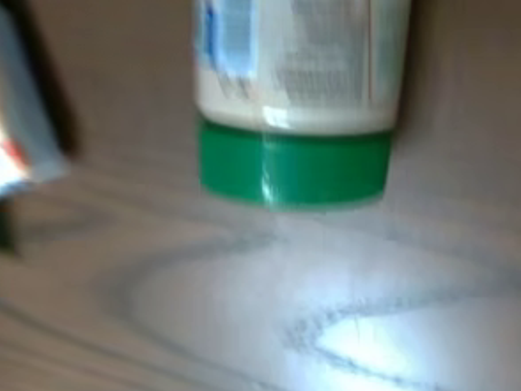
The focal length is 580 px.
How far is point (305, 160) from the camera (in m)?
0.175
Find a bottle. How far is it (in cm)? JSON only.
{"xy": [303, 16], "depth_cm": 15.8}
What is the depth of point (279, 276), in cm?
25.7
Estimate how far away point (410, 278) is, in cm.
24.0
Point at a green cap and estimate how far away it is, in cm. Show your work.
Position in the image: (268, 168)
Edge pixels: (200, 162), (386, 172)
Size in pixels = sqrt((386 - 200)^2 + (172 - 162)^2) = 186 px
True size: about 6.1 cm
Distance = focal length * true size / size in pixels = 580 * 6.1 / 186 = 19.0 cm
